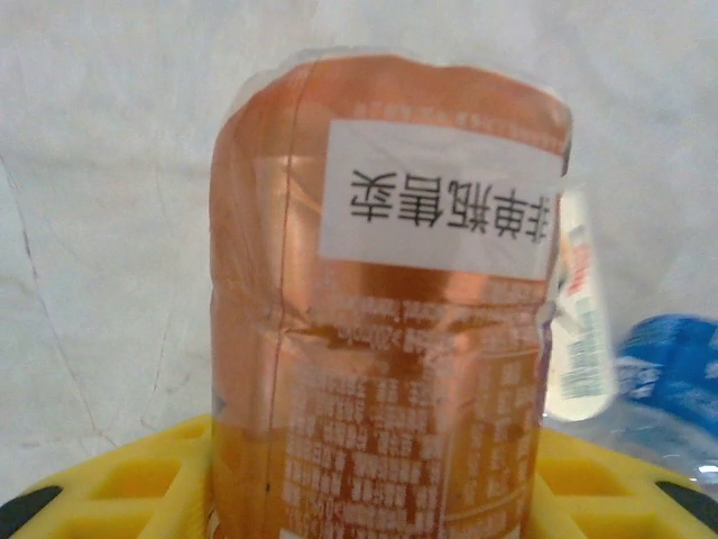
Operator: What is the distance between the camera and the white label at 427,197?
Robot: 5.5 cm
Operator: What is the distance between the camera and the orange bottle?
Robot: 5.5 cm
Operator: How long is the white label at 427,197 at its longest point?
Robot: 3.3 cm
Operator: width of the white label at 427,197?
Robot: 1.8 cm
